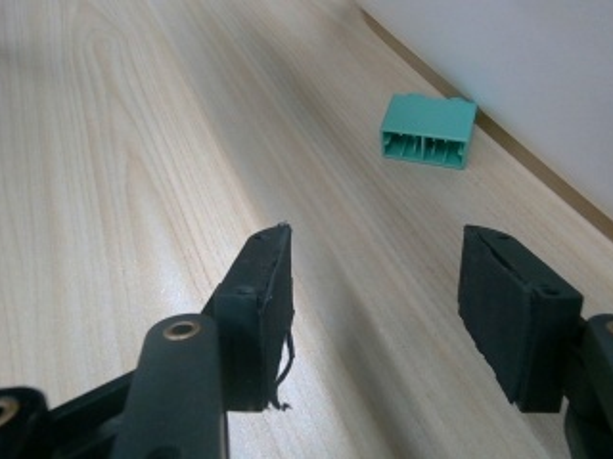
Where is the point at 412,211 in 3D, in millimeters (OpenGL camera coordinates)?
(38, 6, -145)

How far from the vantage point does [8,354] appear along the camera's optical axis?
14.9cm

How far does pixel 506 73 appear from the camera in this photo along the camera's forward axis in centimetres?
12.7

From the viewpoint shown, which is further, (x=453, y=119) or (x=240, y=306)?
(x=453, y=119)

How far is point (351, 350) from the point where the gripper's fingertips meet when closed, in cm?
3.3

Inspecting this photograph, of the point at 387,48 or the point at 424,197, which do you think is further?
the point at 387,48

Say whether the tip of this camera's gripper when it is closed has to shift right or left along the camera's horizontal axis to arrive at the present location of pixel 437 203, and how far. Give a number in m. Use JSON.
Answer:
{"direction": "right", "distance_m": 0.029}

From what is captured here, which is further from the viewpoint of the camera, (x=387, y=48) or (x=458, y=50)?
(x=387, y=48)

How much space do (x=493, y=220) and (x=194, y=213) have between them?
0.110 meters

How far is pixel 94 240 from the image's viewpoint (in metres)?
0.169

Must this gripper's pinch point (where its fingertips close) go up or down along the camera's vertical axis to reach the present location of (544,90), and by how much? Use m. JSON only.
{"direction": "up", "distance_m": 0.047}

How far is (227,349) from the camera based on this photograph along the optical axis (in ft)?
0.236

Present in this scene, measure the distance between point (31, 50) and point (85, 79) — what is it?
2.29 inches

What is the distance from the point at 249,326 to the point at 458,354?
2.89 inches

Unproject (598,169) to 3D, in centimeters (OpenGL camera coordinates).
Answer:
(8.3, 1.7, -11.2)

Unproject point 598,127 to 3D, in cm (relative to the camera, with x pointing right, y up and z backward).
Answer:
(7.8, 2.7, -10.4)

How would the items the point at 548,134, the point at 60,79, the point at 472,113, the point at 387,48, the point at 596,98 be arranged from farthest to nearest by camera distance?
the point at 60,79 > the point at 387,48 > the point at 472,113 > the point at 548,134 > the point at 596,98

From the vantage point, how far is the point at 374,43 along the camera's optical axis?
0.200 meters

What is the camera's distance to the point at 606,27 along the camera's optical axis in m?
0.089

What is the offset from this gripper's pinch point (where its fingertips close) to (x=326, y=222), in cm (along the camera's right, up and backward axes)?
(-1.1, 0.9, -3.9)

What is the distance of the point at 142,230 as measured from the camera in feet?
0.546

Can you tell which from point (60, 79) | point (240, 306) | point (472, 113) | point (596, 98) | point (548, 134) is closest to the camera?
point (240, 306)

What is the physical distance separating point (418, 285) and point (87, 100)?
0.192m

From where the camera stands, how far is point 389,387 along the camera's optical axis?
0.116m

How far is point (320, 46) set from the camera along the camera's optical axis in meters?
0.206

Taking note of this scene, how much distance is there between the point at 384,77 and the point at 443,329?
11.8 centimetres

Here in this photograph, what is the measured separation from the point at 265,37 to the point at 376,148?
0.332ft
